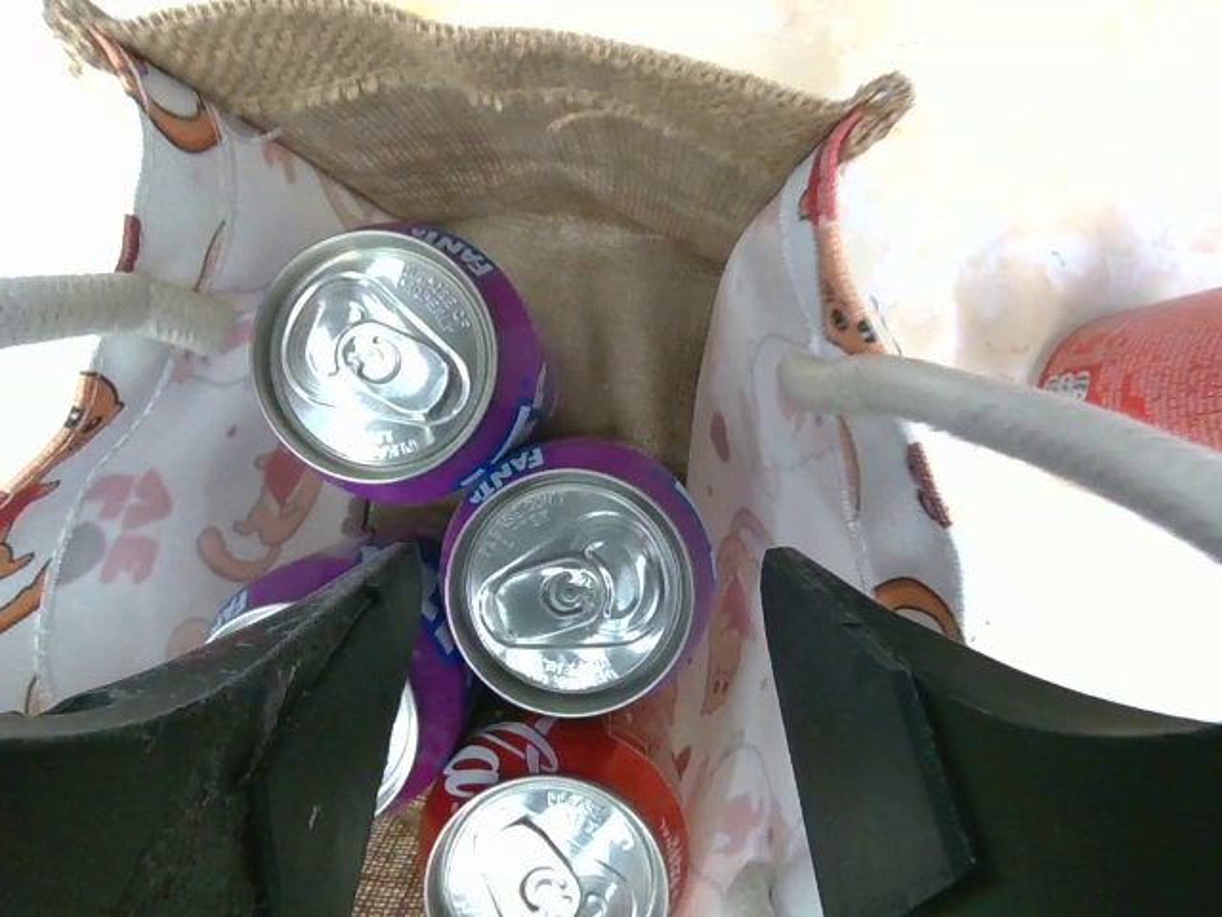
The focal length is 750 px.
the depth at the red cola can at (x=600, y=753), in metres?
0.172 metres

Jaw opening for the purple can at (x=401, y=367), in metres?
0.061 metres

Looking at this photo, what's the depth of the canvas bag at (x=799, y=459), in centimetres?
16.7 centimetres

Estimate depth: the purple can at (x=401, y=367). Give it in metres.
0.160 metres

